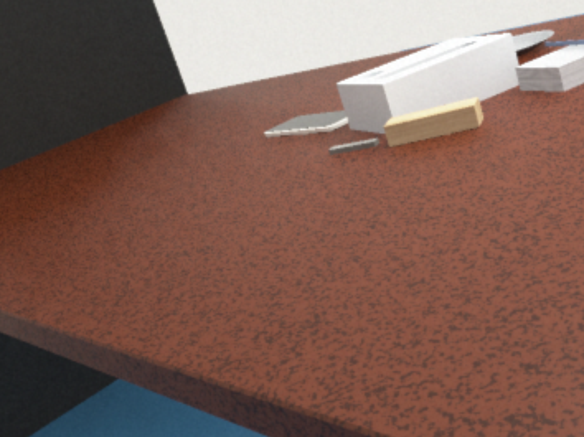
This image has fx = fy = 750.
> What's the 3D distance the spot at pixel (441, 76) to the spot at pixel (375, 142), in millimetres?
114
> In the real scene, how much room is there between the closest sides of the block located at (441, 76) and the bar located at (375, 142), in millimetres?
24
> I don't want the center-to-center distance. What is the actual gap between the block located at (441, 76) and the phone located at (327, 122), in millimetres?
31
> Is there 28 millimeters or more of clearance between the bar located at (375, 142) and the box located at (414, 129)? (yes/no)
No
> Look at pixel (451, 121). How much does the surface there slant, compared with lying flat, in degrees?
89
